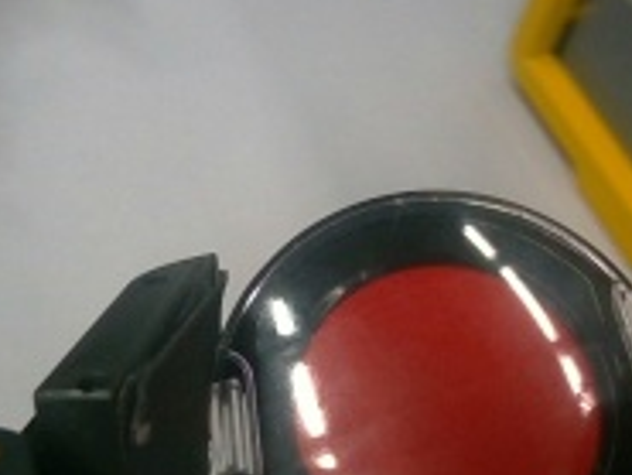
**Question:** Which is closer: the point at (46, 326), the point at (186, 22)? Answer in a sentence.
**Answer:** The point at (46, 326) is nearer the lens.

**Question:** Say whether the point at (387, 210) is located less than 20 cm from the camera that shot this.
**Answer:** yes

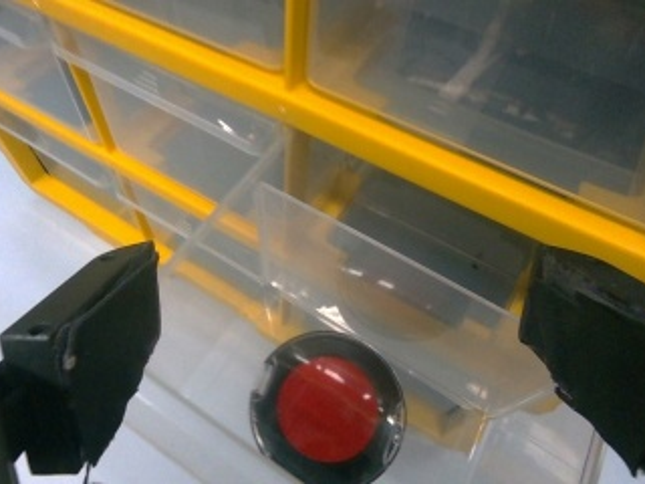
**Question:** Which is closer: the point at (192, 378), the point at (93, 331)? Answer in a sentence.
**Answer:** The point at (93, 331) is nearer the lens.

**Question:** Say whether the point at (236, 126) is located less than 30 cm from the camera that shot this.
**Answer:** yes

